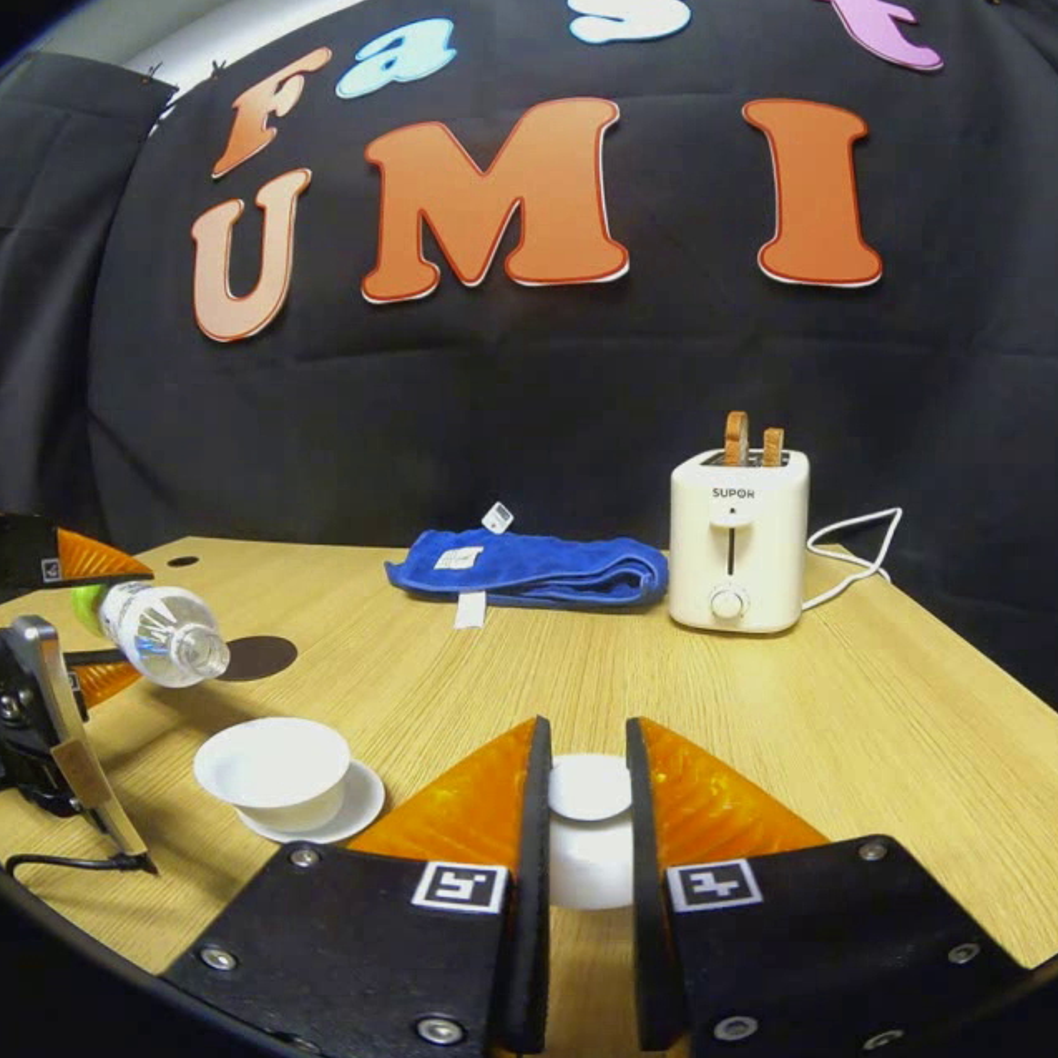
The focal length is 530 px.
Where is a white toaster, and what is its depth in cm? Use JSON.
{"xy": [734, 587], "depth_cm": 42.3}
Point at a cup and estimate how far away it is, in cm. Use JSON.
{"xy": [269, 764], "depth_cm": 18.8}
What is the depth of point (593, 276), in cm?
57.7
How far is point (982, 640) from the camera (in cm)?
54.2
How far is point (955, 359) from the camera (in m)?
0.49
